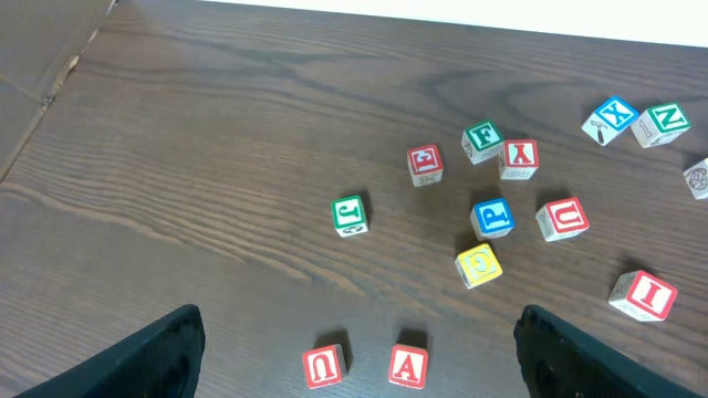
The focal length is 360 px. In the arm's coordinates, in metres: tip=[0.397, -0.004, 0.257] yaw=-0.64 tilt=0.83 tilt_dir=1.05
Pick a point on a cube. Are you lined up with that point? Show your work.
Cube: at (662, 123)
Going straight down, the gripper lands at: (390, 335)
Offset right in the image ~ 0.266 m
Offset up in the image ~ 0.190 m
Image right, in the arm's axes = (cos(yaw), sin(yaw)) = (cos(-0.64), sin(-0.64)) = (0.802, -0.597)
Image up, in the arm's axes = (-sin(yaw), cos(yaw)) = (0.597, 0.802)
Move = offset right * image right + offset up * image up = 0.266 * (0.802, -0.597) + 0.190 * (0.597, 0.802) = (0.327, -0.006) m
Goal = tip + move = (0.397, -0.004) + (0.327, -0.006) = (0.724, -0.010) m
Length of the move = sqrt(0.327**2 + (-0.006)**2) = 0.327 m
Lined up (within 0.02 m)? 0.327 >= 0.02, so no
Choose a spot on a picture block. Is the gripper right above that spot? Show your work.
Picture block: at (424, 156)
Going straight down, the gripper lands at: (390, 335)
Offset right in the image ~ 0.040 m
Offset up in the image ~ 0.171 m
Image right, in the arm's axes = (cos(yaw), sin(yaw)) = (cos(-0.64), sin(-0.64)) = (0.802, -0.597)
Image up, in the arm's axes = (-sin(yaw), cos(yaw)) = (0.597, 0.802)
Move = offset right * image right + offset up * image up = 0.040 * (0.802, -0.597) + 0.171 * (0.597, 0.802) = (0.134, 0.113) m
Goal = tip + move = (0.397, -0.004) + (0.134, 0.113) = (0.531, 0.109) m
Length of the move = sqrt(0.134**2 + 0.113**2) = 0.175 m
Lined up (within 0.02 m)? 0.175 >= 0.02, so no
